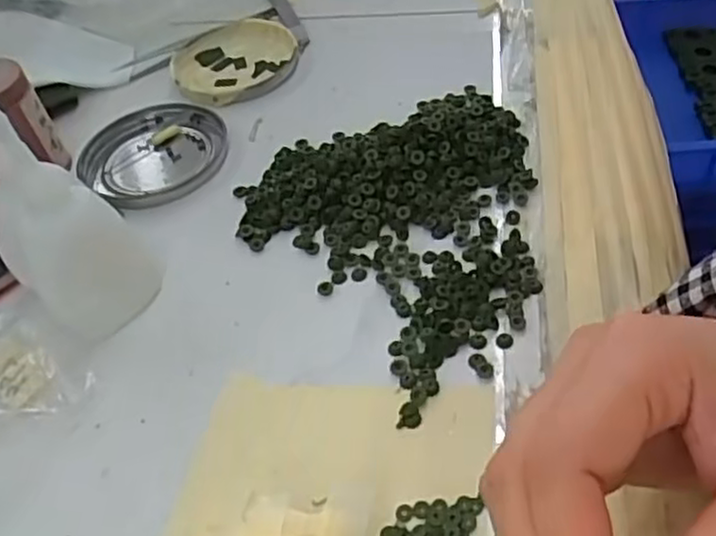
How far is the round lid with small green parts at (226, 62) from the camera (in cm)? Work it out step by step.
Edges: (178, 87), (296, 38)
Actual size ≈ 8.3 cm
Apparent size = √((296 - 178)² + (87 - 38)²) = 128 px
Focal length ≈ 710 px
Distance from the camera = focal length · actual size / apparent size = 710 · 8.3 / 128 = 46.0 cm
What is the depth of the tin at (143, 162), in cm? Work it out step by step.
Edges: (76, 175), (226, 126)
Actual size ≈ 8.9 cm
Apparent size = √((226 - 76)² + (175 - 126)²) = 158 px
Distance from the camera = focal length · actual size / apparent size = 710 · 8.9 / 158 = 40.0 cm
